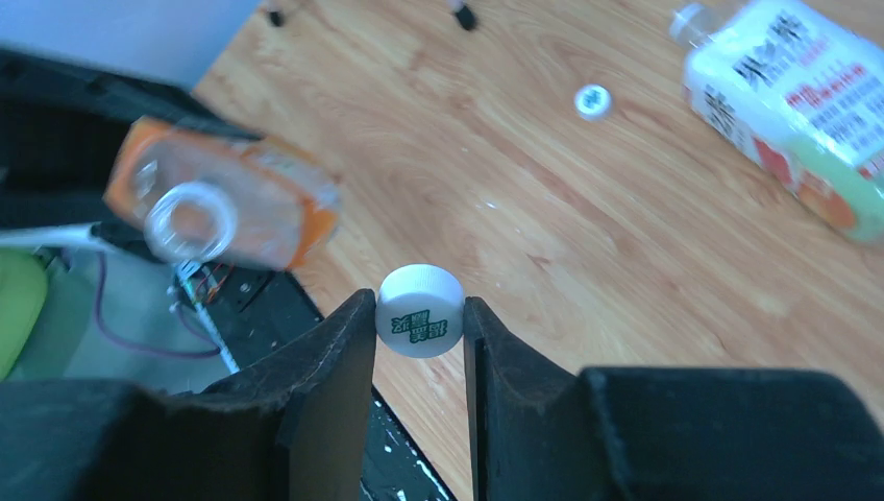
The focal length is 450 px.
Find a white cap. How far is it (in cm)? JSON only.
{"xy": [418, 313], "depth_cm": 13.6}
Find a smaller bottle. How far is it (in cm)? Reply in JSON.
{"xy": [228, 200], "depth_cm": 19.1}
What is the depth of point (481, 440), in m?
0.099
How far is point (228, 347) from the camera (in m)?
0.535
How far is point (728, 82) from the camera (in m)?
0.314
